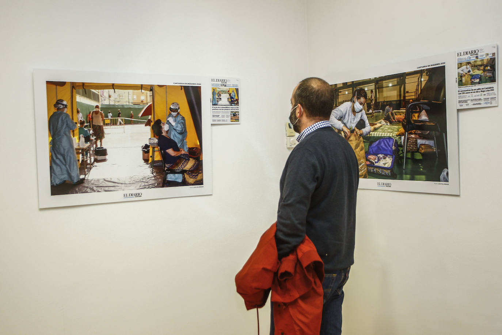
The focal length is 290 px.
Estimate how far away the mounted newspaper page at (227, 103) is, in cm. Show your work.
Edges: (225, 77), (225, 124)
Actual size ≈ 28.4 cm
Size in pixels = 124 - 77 = 47 px
Distance = focal length * actual size / size in pixels = 290 * 28.4 / 47 = 175.2 cm
